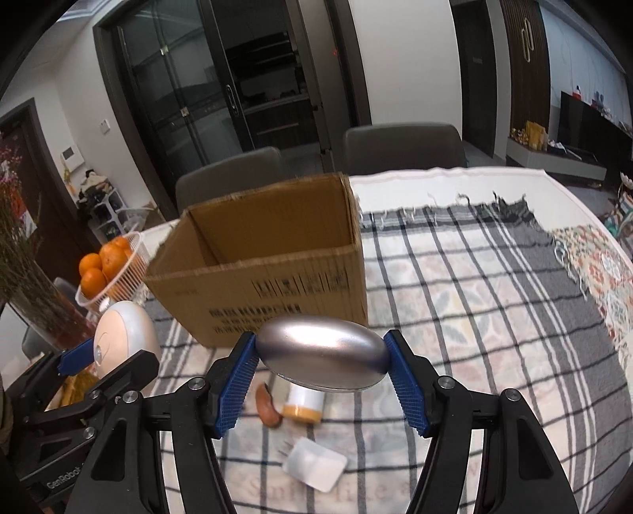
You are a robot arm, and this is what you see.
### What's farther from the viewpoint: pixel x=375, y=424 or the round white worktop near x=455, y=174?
The round white worktop near x=455, y=174

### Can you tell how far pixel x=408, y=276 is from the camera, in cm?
34.0 cm

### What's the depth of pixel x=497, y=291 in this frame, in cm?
28.4 cm

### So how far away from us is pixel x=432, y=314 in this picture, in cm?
29.0 cm

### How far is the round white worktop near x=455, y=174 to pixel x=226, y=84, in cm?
132.0 cm

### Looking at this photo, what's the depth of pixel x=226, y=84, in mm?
1024 mm

